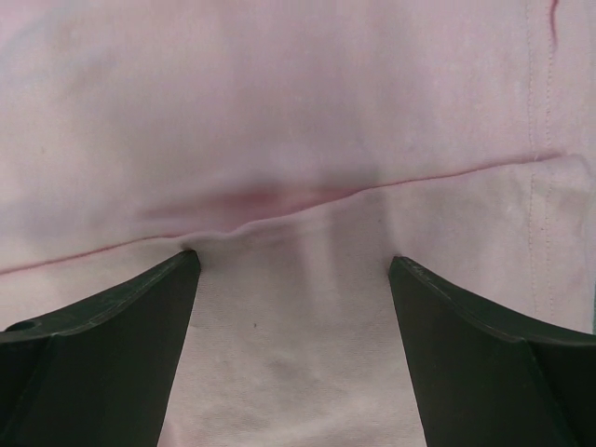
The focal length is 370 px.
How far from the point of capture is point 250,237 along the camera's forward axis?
14.9 cm

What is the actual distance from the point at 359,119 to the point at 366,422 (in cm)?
13.6

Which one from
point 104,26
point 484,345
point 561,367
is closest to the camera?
point 561,367

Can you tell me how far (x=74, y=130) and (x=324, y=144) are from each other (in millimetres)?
99

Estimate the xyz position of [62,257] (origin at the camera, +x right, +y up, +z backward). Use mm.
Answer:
(-100, -15, -153)

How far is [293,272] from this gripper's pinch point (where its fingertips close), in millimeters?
4

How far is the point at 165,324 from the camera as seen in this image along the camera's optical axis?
0.117 m

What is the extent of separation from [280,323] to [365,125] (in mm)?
88

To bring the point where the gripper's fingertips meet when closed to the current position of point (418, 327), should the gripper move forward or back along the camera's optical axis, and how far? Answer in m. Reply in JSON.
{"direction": "back", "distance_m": 0.032}

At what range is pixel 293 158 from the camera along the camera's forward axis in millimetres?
144

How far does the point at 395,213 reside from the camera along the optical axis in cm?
14.8

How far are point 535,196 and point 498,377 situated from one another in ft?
0.337

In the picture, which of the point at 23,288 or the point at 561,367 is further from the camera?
the point at 23,288

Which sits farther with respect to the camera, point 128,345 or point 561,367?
point 128,345

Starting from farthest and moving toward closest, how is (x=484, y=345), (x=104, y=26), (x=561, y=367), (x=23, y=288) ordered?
(x=23, y=288) > (x=104, y=26) > (x=484, y=345) > (x=561, y=367)

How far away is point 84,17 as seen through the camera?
134mm

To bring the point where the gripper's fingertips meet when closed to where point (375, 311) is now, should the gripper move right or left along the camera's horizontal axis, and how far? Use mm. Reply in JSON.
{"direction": "right", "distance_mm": 36}

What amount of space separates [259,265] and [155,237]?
44 millimetres

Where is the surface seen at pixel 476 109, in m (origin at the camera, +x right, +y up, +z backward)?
(0.068, 0.044, -0.140)

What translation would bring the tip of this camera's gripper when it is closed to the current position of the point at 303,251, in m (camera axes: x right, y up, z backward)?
(0.004, 0.006, -0.001)

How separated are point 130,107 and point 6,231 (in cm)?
7.5

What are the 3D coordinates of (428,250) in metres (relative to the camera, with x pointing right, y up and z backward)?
(0.054, -0.012, -0.151)

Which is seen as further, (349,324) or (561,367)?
(349,324)

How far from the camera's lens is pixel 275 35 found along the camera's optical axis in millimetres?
135

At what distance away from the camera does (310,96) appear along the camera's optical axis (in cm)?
14.0

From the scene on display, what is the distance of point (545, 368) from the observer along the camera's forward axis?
0.058 m

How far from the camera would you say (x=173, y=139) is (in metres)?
0.143
